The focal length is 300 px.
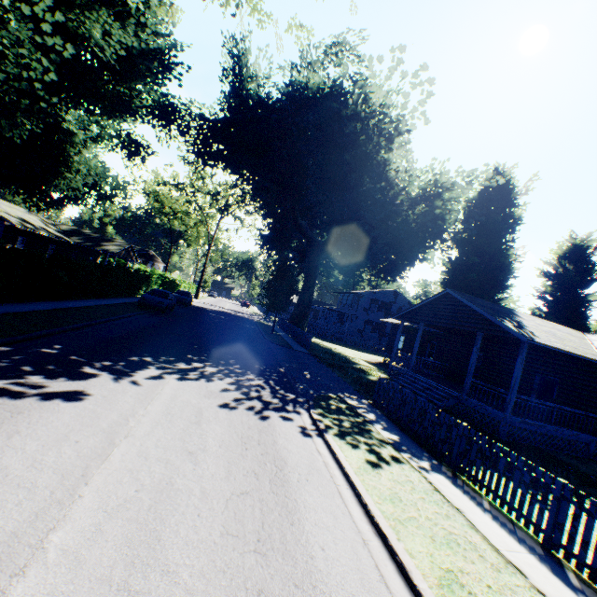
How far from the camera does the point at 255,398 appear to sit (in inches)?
370

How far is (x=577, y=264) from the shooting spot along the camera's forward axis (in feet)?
94.8

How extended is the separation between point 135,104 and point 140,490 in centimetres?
3213

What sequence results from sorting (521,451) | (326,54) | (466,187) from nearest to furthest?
(521,451), (466,187), (326,54)

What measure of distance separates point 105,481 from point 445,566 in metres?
4.98

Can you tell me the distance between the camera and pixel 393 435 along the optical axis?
9.33 metres

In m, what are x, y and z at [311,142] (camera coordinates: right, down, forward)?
(1.18, -14.67, 28.03)

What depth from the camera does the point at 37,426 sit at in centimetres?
502

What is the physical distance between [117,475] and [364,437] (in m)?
6.17

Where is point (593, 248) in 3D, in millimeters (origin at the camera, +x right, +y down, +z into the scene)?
(27833, -4705, 28141)

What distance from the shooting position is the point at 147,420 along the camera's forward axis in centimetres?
625

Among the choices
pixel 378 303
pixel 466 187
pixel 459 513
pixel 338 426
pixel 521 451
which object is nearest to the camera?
pixel 459 513

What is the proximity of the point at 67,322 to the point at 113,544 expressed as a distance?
11391mm

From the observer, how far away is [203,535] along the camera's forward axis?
3.78m

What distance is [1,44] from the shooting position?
42.2ft

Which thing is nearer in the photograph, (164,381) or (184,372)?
(164,381)

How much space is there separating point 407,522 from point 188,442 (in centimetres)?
417

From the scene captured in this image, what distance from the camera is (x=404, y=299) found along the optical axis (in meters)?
48.4

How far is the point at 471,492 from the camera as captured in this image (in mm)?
6895

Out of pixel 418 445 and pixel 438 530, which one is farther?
pixel 418 445

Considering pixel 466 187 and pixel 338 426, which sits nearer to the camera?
pixel 338 426

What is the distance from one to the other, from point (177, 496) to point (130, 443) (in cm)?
158

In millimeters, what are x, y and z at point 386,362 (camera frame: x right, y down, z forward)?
(9690, 7024, 32812)
